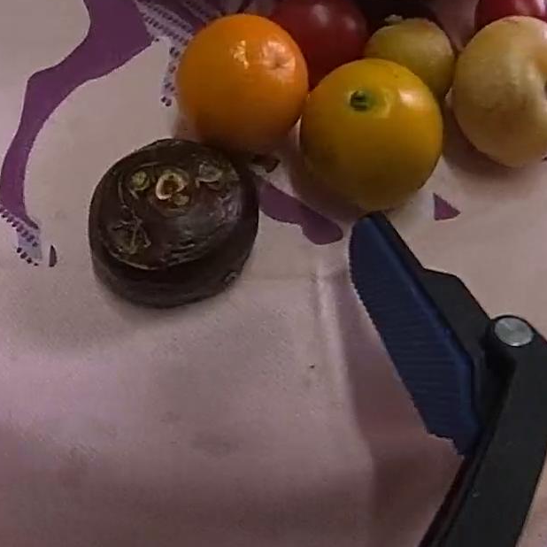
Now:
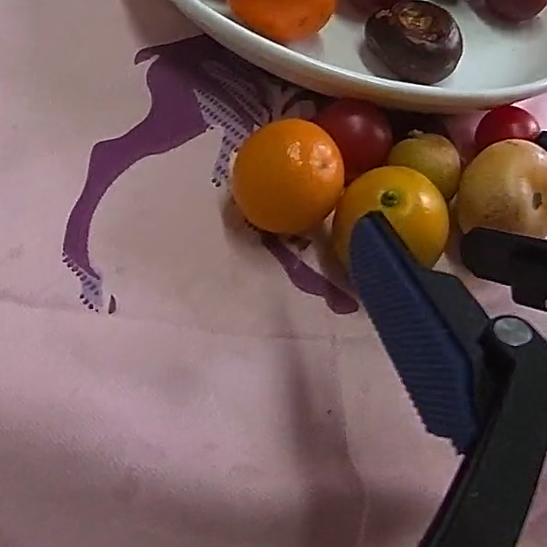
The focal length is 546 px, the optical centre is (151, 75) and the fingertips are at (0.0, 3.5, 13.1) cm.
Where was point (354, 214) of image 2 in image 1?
[321, 121]
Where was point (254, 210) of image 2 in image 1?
[200, 124]
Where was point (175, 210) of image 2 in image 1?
[120, 138]
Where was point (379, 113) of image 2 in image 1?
[348, 1]
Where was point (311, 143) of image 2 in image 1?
[259, 40]
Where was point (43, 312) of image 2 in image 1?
out of view
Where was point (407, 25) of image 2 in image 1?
out of view
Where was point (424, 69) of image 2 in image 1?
out of view
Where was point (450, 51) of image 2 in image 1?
out of view
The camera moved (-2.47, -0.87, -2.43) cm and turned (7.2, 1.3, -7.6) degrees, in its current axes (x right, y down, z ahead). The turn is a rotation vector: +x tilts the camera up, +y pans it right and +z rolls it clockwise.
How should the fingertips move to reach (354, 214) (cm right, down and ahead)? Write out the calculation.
Match in image 1: (321, 121)
Lens distortion: too large to triangulate
Depth ≈ 14.6 cm
Right of the camera ≈ 5.8 cm
Down from the camera ≈ 4.0 cm
Offset = (right, down, depth) - fingertips = (5.8, 4.0, 14.6) - (0.0, 3.5, 13.1) = (5.8, 0.5, 1.5) cm
Between the fingers? no
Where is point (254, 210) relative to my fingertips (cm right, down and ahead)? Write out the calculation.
Match in image 1: (200, 124)
Lens distortion: small
Without the rotation = (200, 124) rotated by (-7.2, -1.3, 7.6) degrees = (177, 199)
Disparity in x = 177 - 254 = -77 px
Pixels from centre = 177 - 151 = 26 px
Depth = (focal length * move right - pixels from centre * move ahead) / disparity = (546 * (-2.47) - 26 * (-2.43)) / (-77) = (-1348.62 - (-63.18)) / (-77) = -1285.44 / (-77) = 16.7 cm
Right of the camera ≈ 3.3 cm
Down from the camera ≈ 4.3 cm
Offset = (right, down, depth) - fingertips = (3.3, 4.3, 16.7) - (0.0, 3.5, 13.1) = (3.3, 0.8, 3.6) cm
Between the fingers? no
